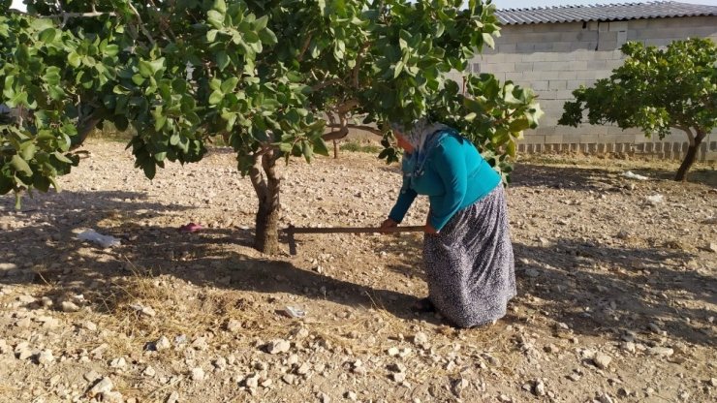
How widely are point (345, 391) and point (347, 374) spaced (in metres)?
0.13

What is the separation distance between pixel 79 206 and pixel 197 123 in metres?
4.00

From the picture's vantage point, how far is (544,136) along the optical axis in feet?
36.5

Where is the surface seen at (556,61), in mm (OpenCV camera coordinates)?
(3380, -2389, 10828)

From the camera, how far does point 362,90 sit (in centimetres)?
332

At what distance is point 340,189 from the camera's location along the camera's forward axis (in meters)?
7.27

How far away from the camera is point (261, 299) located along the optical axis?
375 centimetres

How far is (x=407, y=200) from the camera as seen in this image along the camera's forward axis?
3643 millimetres

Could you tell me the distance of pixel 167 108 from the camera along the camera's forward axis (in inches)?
94.5

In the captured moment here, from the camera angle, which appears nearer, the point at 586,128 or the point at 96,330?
the point at 96,330

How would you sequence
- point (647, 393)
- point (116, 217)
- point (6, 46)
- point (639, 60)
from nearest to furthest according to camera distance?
point (6, 46)
point (647, 393)
point (116, 217)
point (639, 60)

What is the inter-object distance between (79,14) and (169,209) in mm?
3348

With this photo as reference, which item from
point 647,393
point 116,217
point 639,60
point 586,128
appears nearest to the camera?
point 647,393

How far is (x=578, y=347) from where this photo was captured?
344 cm

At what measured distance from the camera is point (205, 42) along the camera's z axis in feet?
8.06

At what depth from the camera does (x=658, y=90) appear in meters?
7.82

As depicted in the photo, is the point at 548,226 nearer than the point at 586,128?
Yes

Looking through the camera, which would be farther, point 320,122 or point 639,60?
point 639,60

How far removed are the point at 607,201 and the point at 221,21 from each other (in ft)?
19.4

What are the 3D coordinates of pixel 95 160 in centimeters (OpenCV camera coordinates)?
(-369, -58, 891)

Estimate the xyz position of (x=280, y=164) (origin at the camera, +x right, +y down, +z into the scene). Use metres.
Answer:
(-1.08, -0.52, 8.79)

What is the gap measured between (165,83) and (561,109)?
378 inches

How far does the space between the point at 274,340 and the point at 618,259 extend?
2.98m
